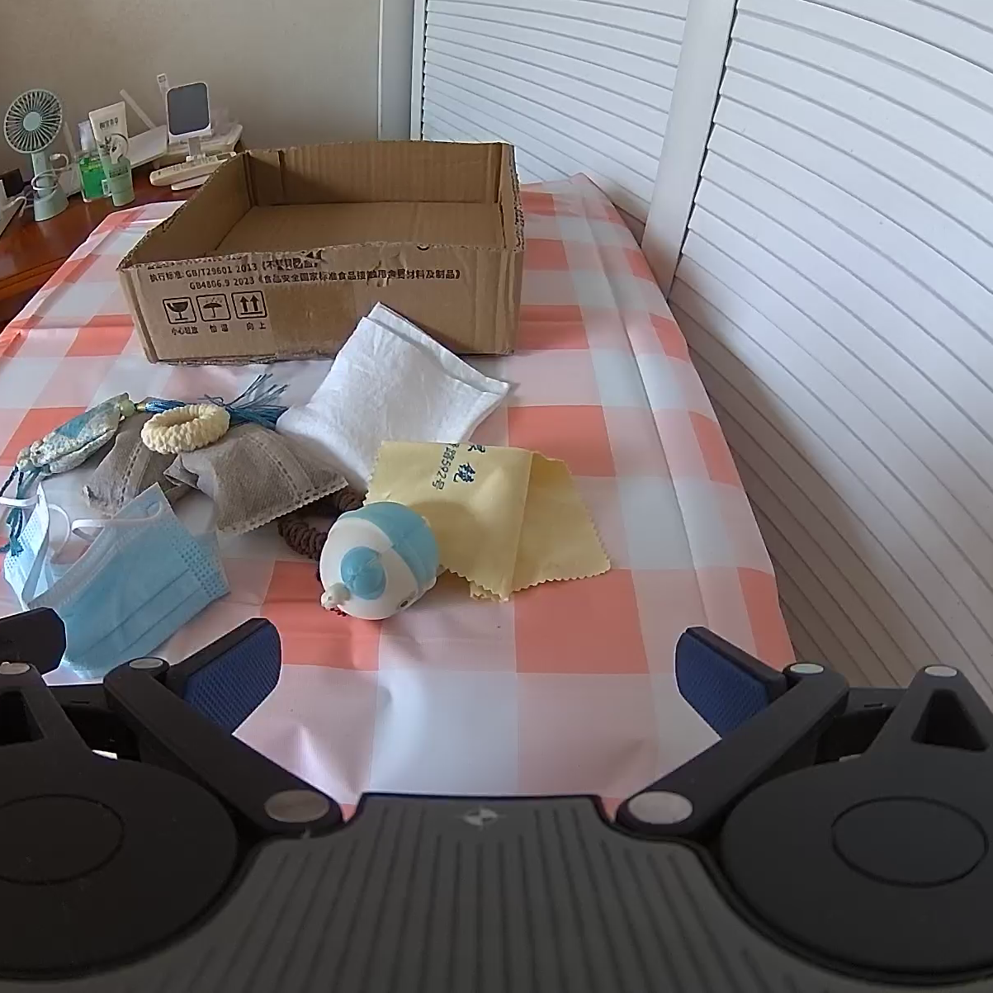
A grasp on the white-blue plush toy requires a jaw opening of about 47 millimetres.
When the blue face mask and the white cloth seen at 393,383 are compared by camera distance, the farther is the white cloth.
